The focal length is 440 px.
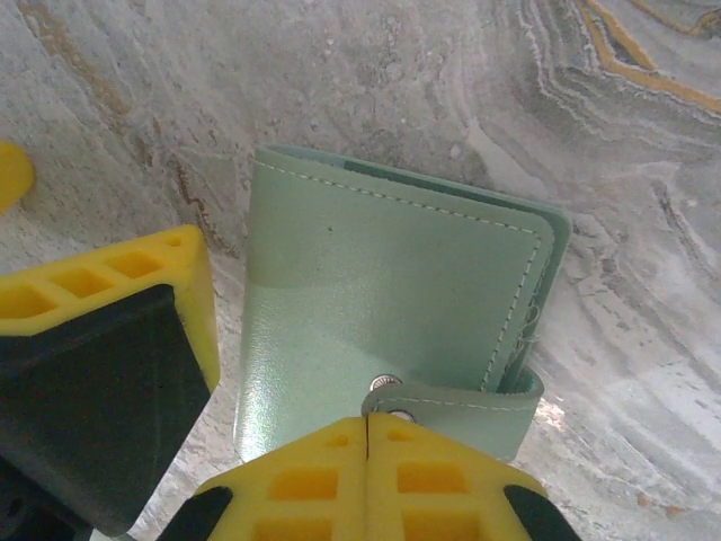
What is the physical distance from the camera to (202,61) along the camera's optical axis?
12.0 centimetres

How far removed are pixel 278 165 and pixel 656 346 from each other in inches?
4.06

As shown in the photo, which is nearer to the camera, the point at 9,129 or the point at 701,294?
the point at 701,294

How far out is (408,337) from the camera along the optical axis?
11.0cm

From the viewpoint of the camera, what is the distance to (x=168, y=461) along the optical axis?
0.331 ft

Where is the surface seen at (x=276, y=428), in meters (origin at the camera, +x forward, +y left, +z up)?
(0.132, 0.026, -0.047)

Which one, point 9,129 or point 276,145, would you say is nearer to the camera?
point 276,145

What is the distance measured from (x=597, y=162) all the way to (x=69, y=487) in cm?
12.5

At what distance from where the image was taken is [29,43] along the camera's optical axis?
0.135 m

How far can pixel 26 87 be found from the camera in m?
0.141

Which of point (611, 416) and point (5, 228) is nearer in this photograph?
point (611, 416)

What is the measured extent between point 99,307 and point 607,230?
109mm

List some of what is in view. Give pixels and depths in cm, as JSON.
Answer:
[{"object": "sage-green card holder", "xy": [382, 282], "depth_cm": 10.7}]

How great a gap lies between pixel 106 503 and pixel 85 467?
0.047 feet

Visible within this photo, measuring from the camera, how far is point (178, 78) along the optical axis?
0.406ft

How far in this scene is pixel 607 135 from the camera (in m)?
0.097

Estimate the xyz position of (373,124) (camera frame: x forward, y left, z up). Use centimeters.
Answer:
(11.2, -0.3, 3.7)

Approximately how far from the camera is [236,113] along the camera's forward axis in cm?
12.2
